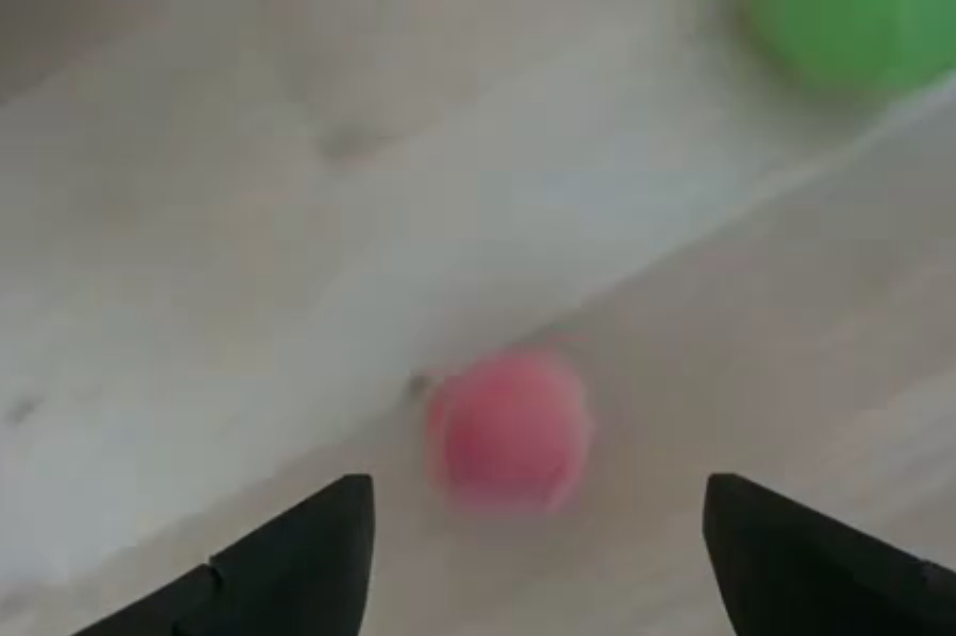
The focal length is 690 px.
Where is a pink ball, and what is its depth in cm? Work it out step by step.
Position in the image: (508, 419)
Edge pixels: (429, 432), (592, 432)
Size in pixels = 592 - 429 = 163 px
Actual size: about 3.3 cm
Distance from the camera = focal length * actual size / size in pixels = 690 * 3.3 / 163 = 14.0 cm
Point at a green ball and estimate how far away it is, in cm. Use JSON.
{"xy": [873, 45], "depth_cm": 11.1}
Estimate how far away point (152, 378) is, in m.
0.14
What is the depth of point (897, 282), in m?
0.14
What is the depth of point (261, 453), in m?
0.14
